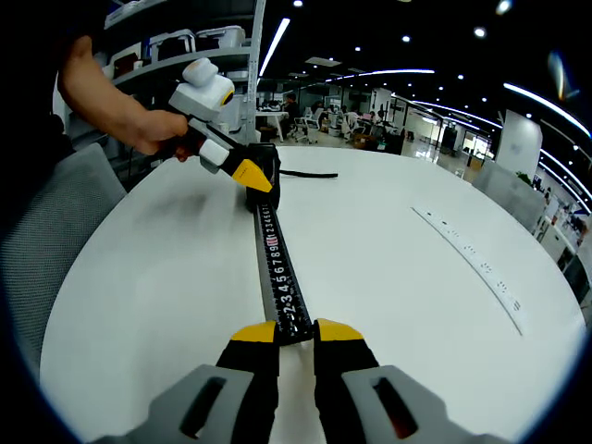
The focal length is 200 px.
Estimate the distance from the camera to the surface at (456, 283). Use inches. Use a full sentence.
From the viewpoint of this photo, the surface at (456, 283) is 6.7 inches away.

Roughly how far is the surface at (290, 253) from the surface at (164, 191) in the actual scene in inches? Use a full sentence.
Taking depth into account, the surface at (290, 253) and the surface at (164, 191) are 11.6 inches apart.

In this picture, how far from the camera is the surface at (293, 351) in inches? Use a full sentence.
In this image, the depth of the surface at (293, 351) is roughly 4.7 inches.

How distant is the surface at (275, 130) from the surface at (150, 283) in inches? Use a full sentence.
The real-world distance between the surface at (150, 283) and the surface at (275, 130) is approximately 184.1 inches.

